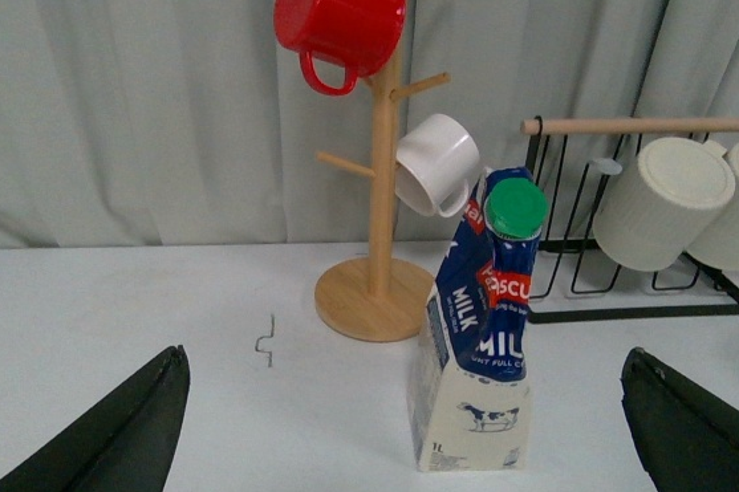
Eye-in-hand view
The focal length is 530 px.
**What's the forward offset of the cup @ [340, 12] from the fingertips along the tool axis? Roughly is fine.**
11 in

**I'm trying to aim at the cup @ [340, 12] — tell me the sideways and up/down shift. Roughly is fine.**
left 1 in; up 1 in

